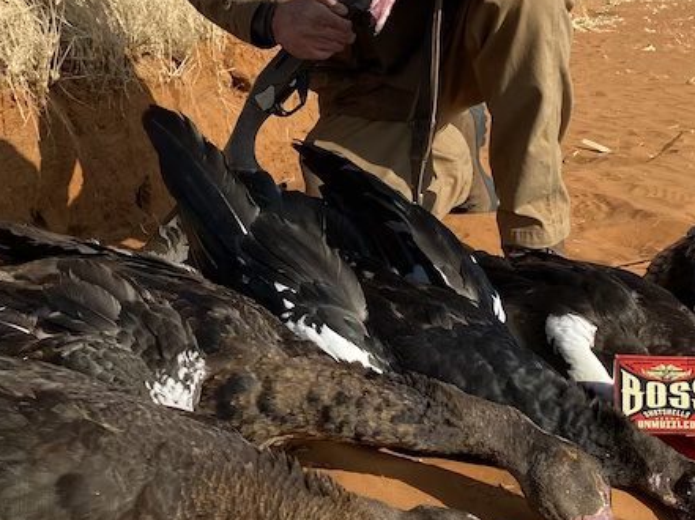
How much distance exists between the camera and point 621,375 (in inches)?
120

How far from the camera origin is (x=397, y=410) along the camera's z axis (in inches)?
112

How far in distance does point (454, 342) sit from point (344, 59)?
1953 mm

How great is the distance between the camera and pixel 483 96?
175 inches

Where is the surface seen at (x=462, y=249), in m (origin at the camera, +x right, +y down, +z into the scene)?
(0.39, -0.04, 3.41)

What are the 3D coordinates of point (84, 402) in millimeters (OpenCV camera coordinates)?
(-579, 309, 2263)

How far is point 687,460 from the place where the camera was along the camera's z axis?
285cm

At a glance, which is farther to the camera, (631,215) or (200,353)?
(631,215)

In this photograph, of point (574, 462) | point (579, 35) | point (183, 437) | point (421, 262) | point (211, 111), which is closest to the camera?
point (183, 437)

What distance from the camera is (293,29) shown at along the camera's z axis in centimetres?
401

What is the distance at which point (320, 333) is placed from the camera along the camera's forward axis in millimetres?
3050

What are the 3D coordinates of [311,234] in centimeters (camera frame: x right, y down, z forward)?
(-12, -9, 330)

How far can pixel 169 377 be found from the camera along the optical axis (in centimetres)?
278

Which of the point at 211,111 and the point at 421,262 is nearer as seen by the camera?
the point at 421,262

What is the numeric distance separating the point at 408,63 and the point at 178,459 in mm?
2781

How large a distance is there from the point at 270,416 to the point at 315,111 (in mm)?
4009

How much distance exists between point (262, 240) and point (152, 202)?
6.90ft

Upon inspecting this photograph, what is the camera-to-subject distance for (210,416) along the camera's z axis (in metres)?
2.68

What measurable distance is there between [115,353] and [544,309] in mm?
1508

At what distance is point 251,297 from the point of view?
321cm

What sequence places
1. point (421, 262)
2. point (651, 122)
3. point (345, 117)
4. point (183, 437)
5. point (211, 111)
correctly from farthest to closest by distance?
point (651, 122)
point (211, 111)
point (345, 117)
point (421, 262)
point (183, 437)

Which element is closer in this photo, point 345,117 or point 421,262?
point 421,262

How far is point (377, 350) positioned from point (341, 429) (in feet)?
1.16
